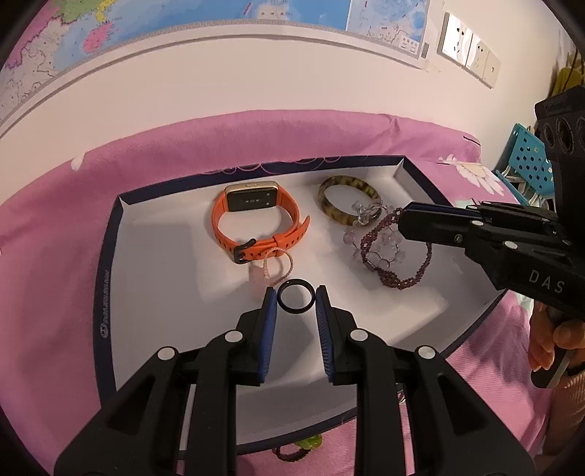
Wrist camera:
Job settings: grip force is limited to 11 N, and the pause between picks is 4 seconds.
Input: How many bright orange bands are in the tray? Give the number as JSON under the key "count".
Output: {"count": 1}
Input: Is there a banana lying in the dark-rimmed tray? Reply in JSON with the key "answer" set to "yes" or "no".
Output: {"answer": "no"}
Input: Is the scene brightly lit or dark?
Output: Brightly lit
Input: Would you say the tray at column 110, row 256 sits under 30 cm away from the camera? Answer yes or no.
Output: yes
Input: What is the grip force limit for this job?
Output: The grip force is limited to 11 N.
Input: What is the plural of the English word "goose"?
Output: Geese
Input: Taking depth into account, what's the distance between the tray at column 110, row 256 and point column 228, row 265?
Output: The segment joining the tray at column 110, row 256 and point column 228, row 265 has a length of 9.3 cm.
